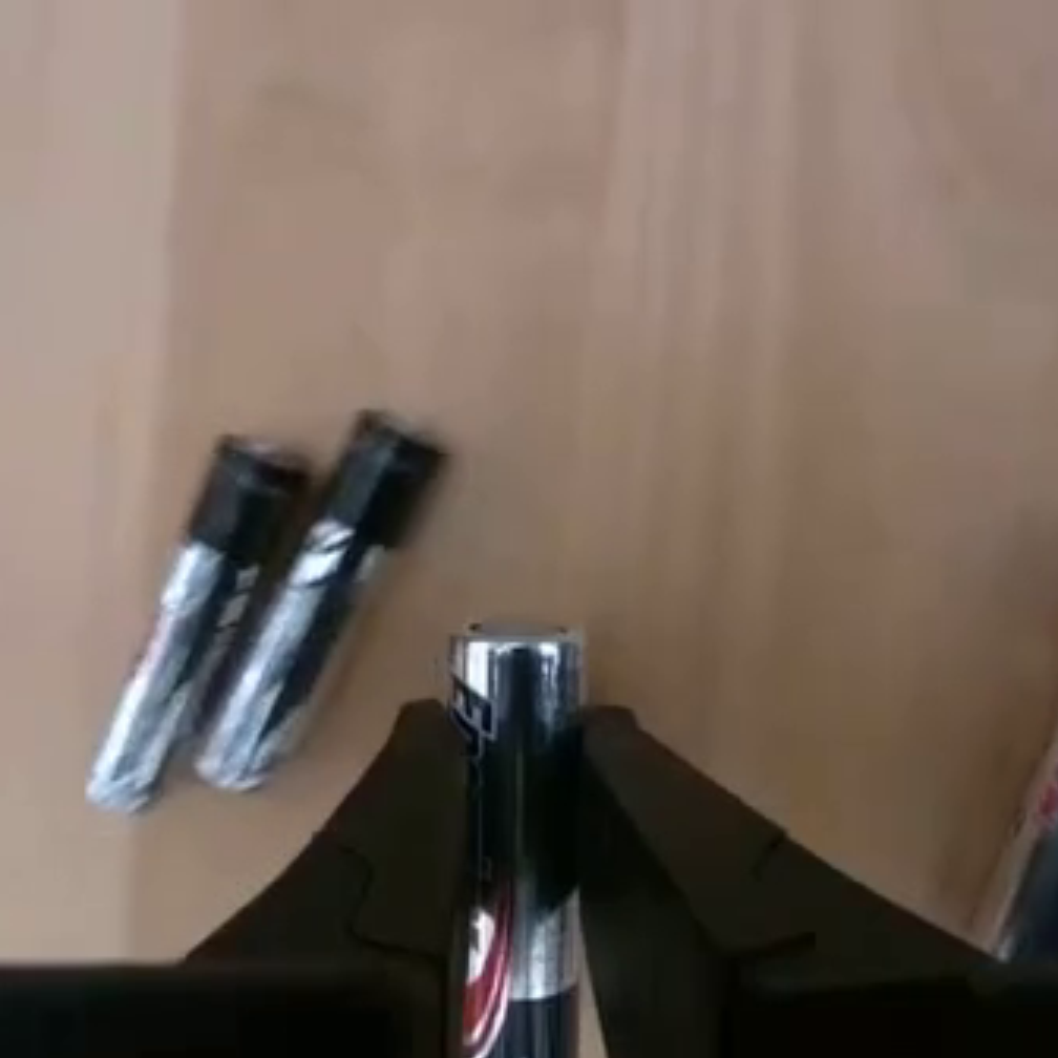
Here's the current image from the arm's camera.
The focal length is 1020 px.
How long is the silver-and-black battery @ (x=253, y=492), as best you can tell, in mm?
44 millimeters.
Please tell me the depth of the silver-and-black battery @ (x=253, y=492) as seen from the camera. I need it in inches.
4.2 inches.
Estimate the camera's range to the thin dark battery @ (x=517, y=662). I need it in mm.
95 millimeters.
